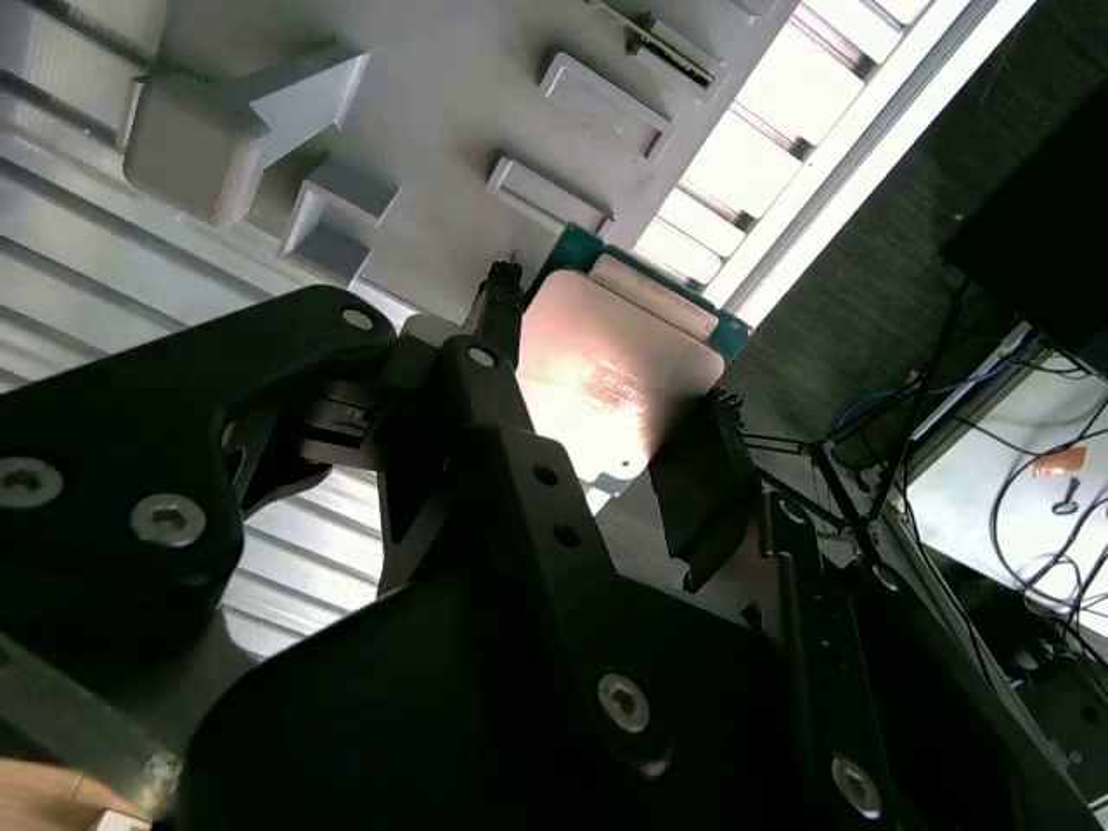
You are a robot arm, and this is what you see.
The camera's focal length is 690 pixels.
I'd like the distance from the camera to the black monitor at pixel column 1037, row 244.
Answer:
Along the camera's viewing axis, the black monitor at pixel column 1037, row 244 is 103.1 cm out.
